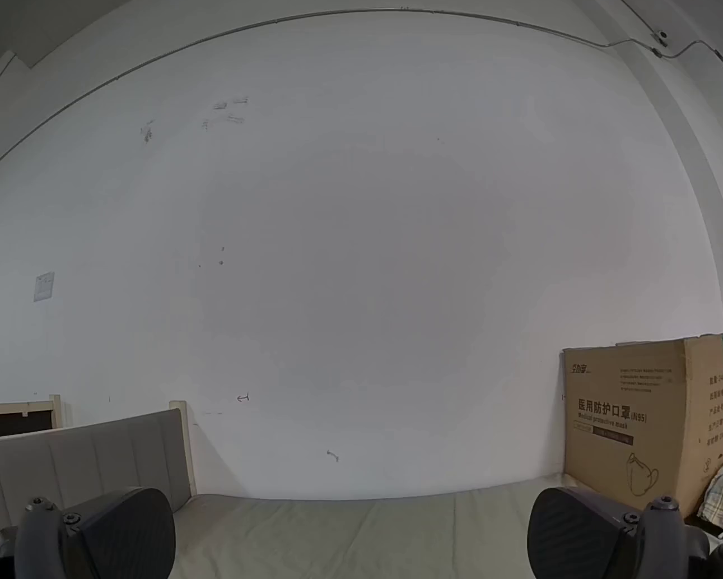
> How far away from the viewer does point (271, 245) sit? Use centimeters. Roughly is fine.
It's roughly 124 cm from the lens.
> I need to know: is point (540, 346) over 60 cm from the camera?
Yes
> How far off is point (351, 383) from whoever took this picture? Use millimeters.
About 1103 mm.
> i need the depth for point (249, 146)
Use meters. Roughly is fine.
1.37 m.
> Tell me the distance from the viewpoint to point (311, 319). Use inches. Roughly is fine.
46 in or so.
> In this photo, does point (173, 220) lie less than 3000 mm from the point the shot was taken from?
Yes
